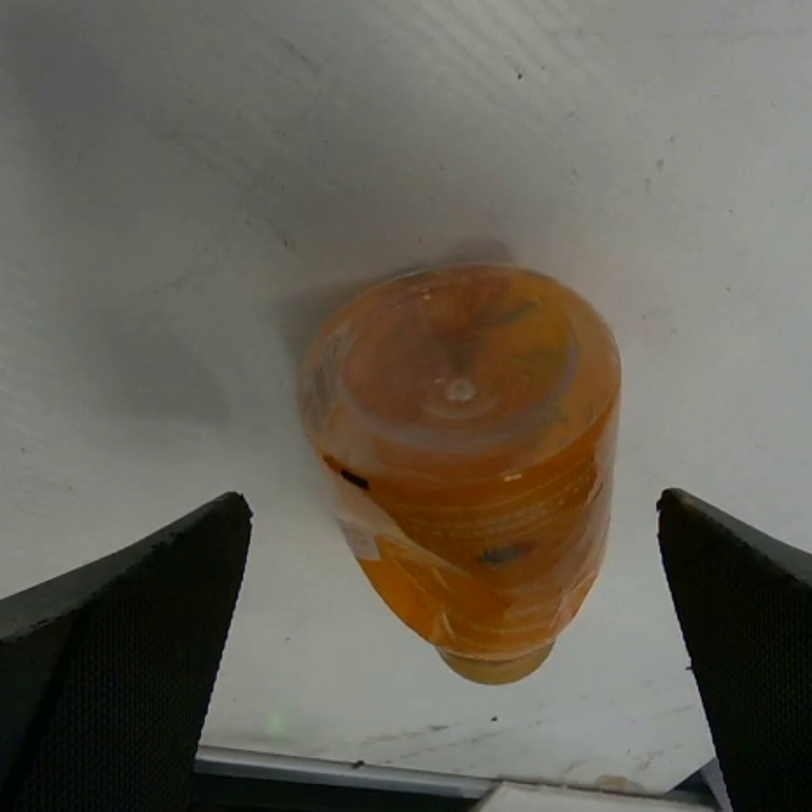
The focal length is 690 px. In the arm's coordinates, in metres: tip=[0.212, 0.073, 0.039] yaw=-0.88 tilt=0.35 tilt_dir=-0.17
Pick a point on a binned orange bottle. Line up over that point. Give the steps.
Binned orange bottle: at (459, 391)
Where the gripper would land: (453, 485)
Offset right in the picture ≈ 0.000 m
Offset up in the picture ≈ 0.028 m
Picture right, in the arm's axes = (cos(yaw), sin(yaw)) = (cos(-0.88), sin(-0.88)) = (0.637, -0.771)
Picture up, in the arm's axes = (-sin(yaw), cos(yaw)) = (0.771, 0.637)
Move = offset right × picture right + offset up × picture up = 0.000 × (0.637, -0.771) + 0.028 × (0.771, 0.637) = (0.022, 0.018) m
New position = tip + move = (0.212, 0.073) + (0.022, 0.018) = (0.234, 0.091) m
Length of the move = √(0.022² + 0.018²) = 0.028 m
Lined up to begin with (within 0.02 m)? 0.028 ≥ 0.02, so no
